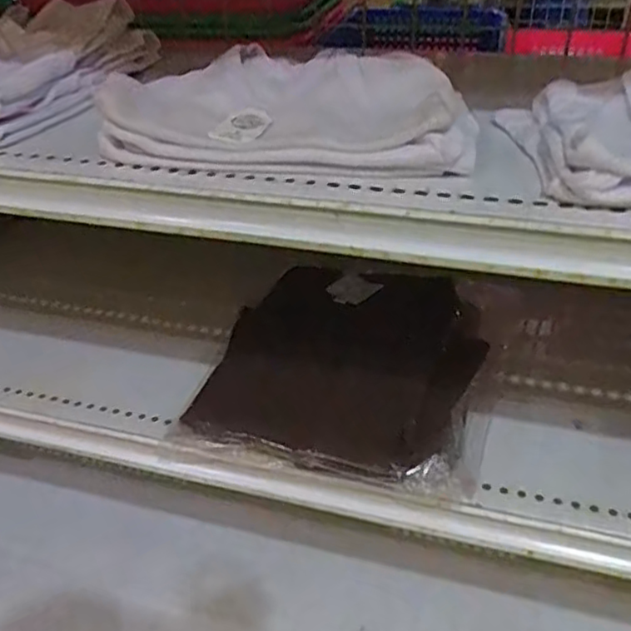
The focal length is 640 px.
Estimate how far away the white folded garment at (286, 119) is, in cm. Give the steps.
Edges: (94, 100), (471, 114)
Real span ≈ 24.6 cm
Span in the image = √((471 − 94)² + (114 − 100)²) = 377 px
Depth = focal length × real span ÷ span in the image = 640 × 24.6 ÷ 377 = 41.8 cm
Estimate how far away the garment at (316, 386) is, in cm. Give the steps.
Edges: (180, 418), (465, 418)
Real span ≈ 24.1 cm
Span in the image = 465 − 180 = 285 px
Depth = focal length × real span ÷ span in the image = 640 × 24.1 ÷ 285 = 54.1 cm
